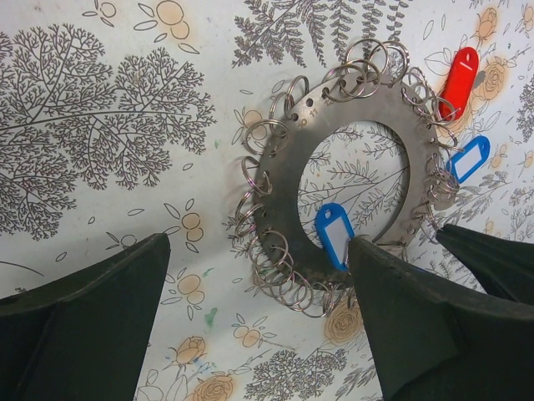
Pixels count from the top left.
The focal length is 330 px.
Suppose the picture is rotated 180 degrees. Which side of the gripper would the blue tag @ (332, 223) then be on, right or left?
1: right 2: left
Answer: 2: left
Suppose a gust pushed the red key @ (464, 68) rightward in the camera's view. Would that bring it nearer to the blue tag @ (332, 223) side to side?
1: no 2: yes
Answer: 1: no
